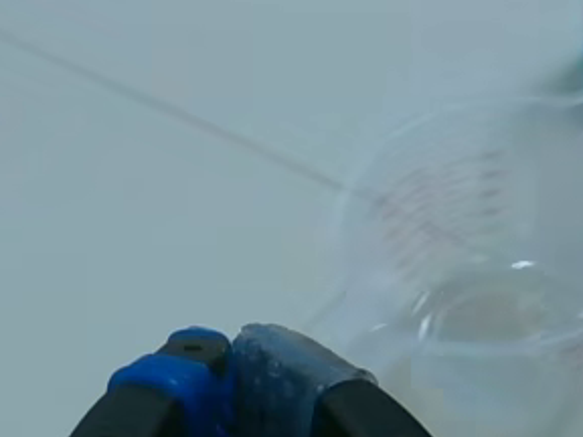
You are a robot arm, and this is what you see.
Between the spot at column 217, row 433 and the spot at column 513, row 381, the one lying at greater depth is the spot at column 513, row 381.
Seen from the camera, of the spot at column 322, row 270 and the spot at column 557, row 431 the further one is the spot at column 322, row 270.
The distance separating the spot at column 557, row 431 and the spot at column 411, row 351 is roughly 6.3 cm.
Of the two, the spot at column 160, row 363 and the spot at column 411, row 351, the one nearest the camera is the spot at column 160, row 363.
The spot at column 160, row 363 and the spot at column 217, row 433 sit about 1.5 cm from each other.
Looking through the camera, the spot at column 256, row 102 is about 44.8 cm away.
